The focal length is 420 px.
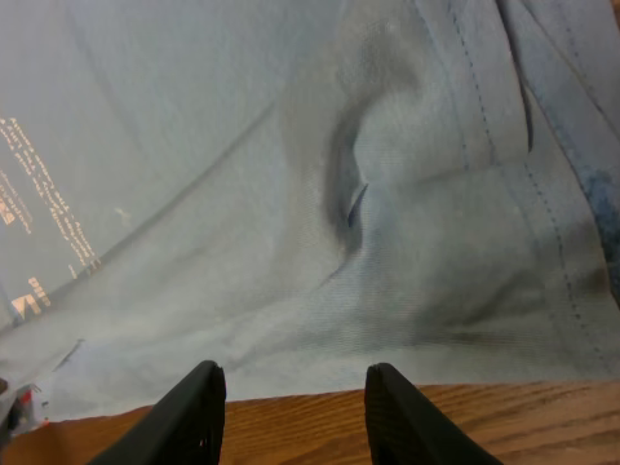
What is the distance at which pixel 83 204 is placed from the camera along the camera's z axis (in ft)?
0.748

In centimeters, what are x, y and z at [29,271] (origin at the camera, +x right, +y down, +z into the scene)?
(-20.3, 2.8, 29.3)

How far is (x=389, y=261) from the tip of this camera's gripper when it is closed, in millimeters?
68

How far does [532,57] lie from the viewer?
0.351ft

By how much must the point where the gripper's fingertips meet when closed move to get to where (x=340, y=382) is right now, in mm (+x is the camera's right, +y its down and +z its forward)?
(17, 31, 89)

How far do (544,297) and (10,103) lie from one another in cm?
27.3

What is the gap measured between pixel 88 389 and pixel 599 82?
1.186 feet

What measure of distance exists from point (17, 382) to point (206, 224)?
0.349 m

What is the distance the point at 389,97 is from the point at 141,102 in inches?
4.34

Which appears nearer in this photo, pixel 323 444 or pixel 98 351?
pixel 323 444

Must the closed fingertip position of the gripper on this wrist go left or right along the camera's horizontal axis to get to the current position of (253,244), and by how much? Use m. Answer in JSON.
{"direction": "left", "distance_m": 0.020}

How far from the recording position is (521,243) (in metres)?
0.126

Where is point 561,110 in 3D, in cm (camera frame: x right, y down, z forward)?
(6.4, -3.1, 10.8)

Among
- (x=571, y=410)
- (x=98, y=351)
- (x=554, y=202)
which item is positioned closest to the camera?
(x=554, y=202)

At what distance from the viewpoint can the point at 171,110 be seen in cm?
17.1

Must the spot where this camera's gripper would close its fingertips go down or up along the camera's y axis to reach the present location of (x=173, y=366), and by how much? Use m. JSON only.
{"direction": "down", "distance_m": 0.045}

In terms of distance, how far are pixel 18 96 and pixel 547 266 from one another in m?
0.261

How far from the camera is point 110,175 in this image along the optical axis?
207mm

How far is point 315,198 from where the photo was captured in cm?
15.4

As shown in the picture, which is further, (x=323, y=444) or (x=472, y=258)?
(x=323, y=444)

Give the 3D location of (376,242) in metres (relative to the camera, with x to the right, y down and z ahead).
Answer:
(0.023, 0.003, 0.149)

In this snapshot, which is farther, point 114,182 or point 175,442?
point 114,182

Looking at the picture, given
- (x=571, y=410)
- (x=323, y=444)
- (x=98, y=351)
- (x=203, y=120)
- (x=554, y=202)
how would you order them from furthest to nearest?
(x=98, y=351) → (x=323, y=444) → (x=203, y=120) → (x=571, y=410) → (x=554, y=202)

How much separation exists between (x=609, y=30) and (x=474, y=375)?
0.111 metres

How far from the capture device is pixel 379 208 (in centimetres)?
14.3

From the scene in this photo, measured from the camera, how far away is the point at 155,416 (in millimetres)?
66

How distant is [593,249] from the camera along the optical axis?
4.60 inches
